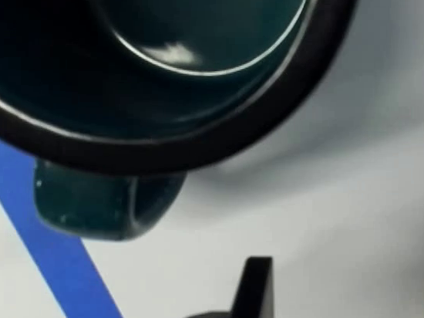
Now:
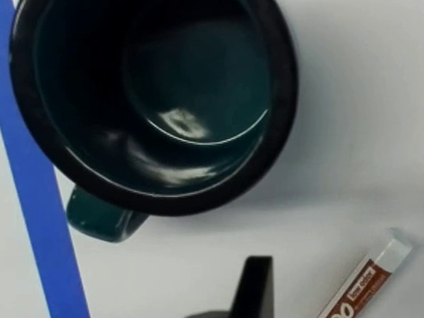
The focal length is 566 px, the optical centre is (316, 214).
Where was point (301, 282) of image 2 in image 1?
[413, 247]
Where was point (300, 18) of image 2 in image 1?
out of view
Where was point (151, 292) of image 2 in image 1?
[209, 306]
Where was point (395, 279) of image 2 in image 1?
out of view
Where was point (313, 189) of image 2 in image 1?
[404, 105]
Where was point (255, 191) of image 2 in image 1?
[319, 128]
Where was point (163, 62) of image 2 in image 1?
out of view
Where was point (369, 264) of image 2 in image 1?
out of view
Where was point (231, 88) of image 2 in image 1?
out of view
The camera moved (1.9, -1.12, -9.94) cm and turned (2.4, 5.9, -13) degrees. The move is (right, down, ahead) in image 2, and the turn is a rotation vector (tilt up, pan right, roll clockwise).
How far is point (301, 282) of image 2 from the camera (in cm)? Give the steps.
Match in image 1: (413, 247)
Lens distortion: small
Without the rotation = (413, 247) rotated by (-2.4, -5.9, 13) degrees = (342, 284)
Shift in x = 342 - 301 = 41 px
Pixels from centre = 342 - 316 = 26 px
Depth = (focal length * move right - pixels from centre * move ahead) / shift = (566 * 1.9 - 26 * (-9.94)) / 41 = (1075.4 - (-258.44)) / 41 = 1333.84 / 41 = 32.5 cm
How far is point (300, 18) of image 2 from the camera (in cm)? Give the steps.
Match in image 1: out of view, so can't triangulate
Depth ~ 27.8 cm
